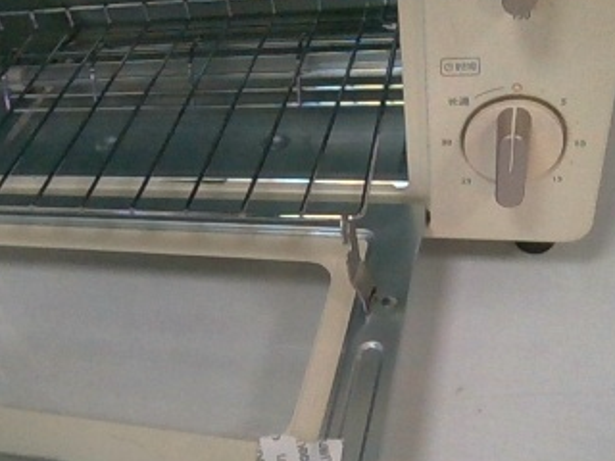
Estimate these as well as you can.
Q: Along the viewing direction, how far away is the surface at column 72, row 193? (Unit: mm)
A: ~365mm.
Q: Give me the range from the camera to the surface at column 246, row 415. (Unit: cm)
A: ~30.8cm.
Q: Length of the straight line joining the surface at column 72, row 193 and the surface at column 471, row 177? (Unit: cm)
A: ~18.6cm.
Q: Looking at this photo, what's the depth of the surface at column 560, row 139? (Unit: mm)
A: ~284mm.
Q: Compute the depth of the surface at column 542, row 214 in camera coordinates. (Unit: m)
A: ~0.310m.
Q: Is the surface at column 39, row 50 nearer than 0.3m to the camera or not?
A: No.
